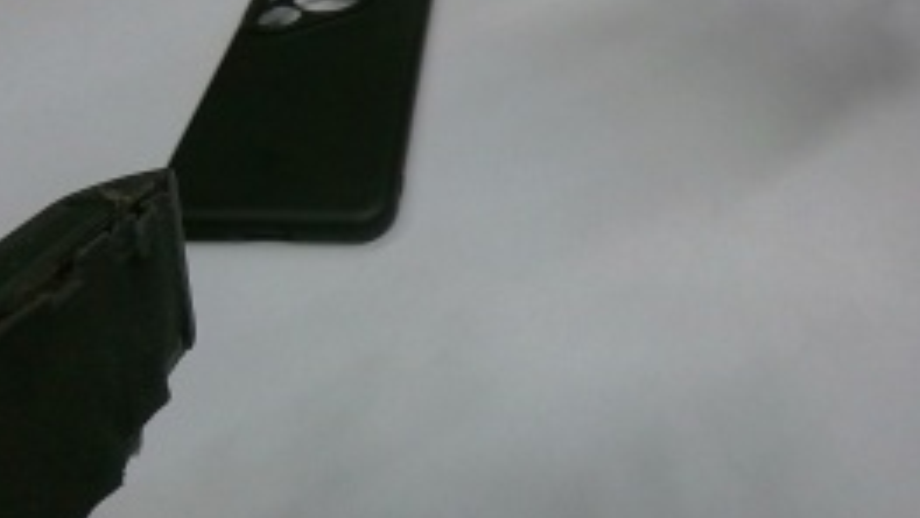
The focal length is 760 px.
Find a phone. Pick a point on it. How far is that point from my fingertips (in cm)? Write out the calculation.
Where the fingertips would meet: at (554, 226), depth ≈ 11.4 cm
Phone: at (292, 152), depth ≈ 25.0 cm
Ahead = object depth − fingertip depth = 25.0 − 11.4 = 13.6 cm
Right of the fingertips ≈ -7.5 cm
Down from the fingertips ≈ -1.5 cm
Distance = √(ahead² + right² + down²) = √(13.6² + (-7.5)² + (-1.5)²) = 15.6 cm
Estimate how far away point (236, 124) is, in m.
0.262
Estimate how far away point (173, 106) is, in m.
0.288
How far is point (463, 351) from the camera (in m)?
0.205
